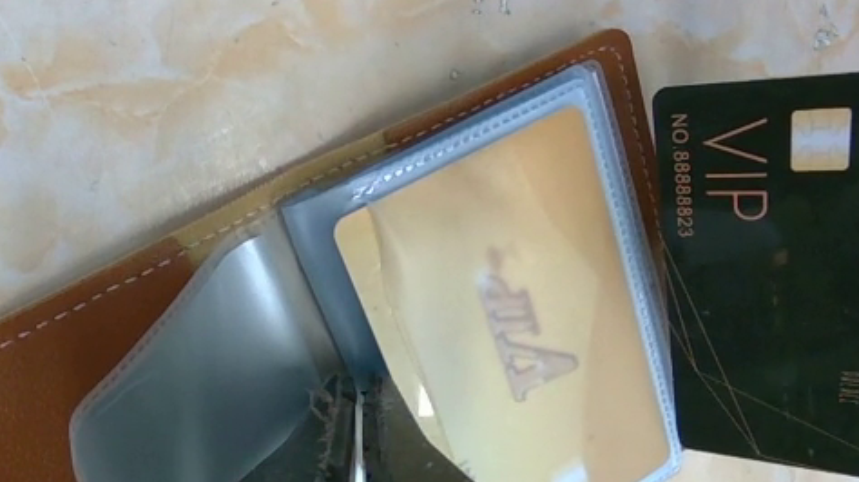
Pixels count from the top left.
In the wrist camera image, does the black card at (838, 174) need to be moved right or left to be at the tan credit card at (481, 252)? -> left
If someone slid the tan credit card at (481, 252) over to the black card at (838, 174), would it travel up or down in the frame? -> up
